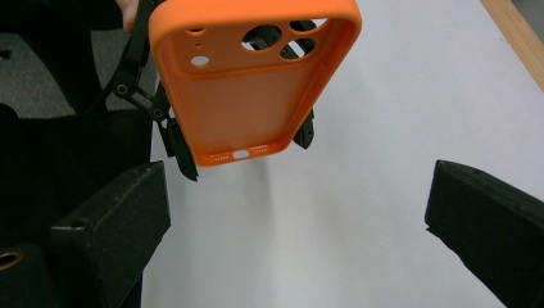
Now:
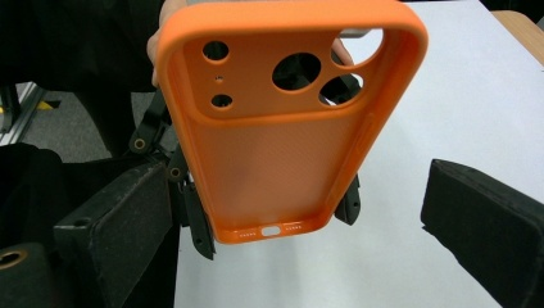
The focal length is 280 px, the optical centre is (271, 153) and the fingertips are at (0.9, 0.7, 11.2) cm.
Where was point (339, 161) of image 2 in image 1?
[296, 100]
